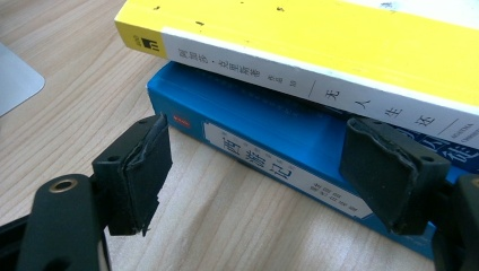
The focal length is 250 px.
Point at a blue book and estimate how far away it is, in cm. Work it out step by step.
Pixel: (254, 113)
Endpoints: (283, 184), (321, 110)
Size in pixels = √((321 - 283)² + (184 - 110)²) = 83 px
True size ≈ 4.1 cm
Depth = focal length · true size / size in pixels = 250 · 4.1 / 83 = 12.3 cm
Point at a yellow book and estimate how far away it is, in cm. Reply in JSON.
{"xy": [339, 34], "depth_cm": 8.2}
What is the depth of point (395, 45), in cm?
8.7
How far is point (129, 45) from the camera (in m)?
0.111
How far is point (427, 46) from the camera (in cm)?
8.7
